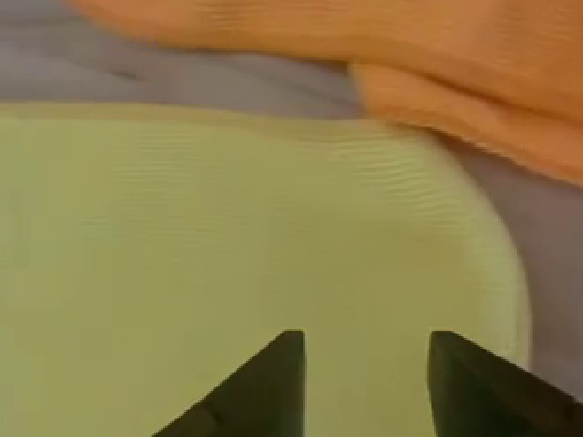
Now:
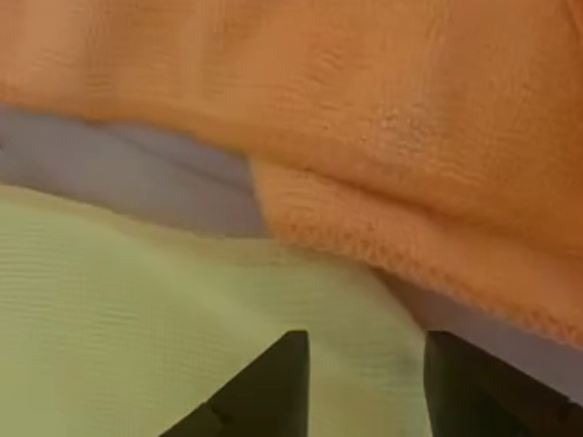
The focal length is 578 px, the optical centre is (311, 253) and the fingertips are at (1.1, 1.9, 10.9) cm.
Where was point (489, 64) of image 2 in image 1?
out of view
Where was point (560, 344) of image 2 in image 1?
out of view
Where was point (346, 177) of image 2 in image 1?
[429, 73]
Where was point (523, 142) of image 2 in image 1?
[568, 41]
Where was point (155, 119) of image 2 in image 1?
[272, 44]
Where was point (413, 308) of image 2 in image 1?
[479, 182]
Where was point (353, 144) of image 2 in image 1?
[434, 47]
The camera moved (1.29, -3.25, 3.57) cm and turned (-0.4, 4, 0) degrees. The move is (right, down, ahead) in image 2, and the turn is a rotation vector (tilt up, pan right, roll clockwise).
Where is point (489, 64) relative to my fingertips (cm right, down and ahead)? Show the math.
Match in image 1: out of view, so can't triangulate
Estimated depth ≈ 10.6 cm
Right of the camera = (x − centre x) × depth ÷ focal length = (489 − 311) × 10.6 ÷ 578 = 3.3 cm
Down from the camera = (y − centre y) × depth ÷ focal length = (64 − 253) × 10.6 ÷ 578 = -3.5 cm
From the fingertips = (right, down, depth) − fingertips = (3.3, -3.5, 10.6) − (1.1, 1.9, 10.9) = (2.2, -5.4, -0.3) cm
If I closed now, would that point be between the fingertips? no
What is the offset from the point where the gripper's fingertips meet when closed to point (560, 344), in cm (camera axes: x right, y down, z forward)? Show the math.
Match in image 1: out of view, so can't triangulate
Estimated depth ≈ 12.1 cm
Right of the camera = (x − centre x) × depth ÷ focal length = (560 − 311) × 12.1 ÷ 578 = 5.2 cm
Down from the camera = (y − centre y) × depth ÷ focal length = (344 − 253) × 12.1 ÷ 578 = 1.9 cm
From the fingertips = (right, down, depth) − fingertips = (5.2, 1.9, 12.1) − (1.1, 1.9, 10.9) = (4.1, 0.0, 1.2) cm
If I closed now, would that point be between the fingertips? maybe
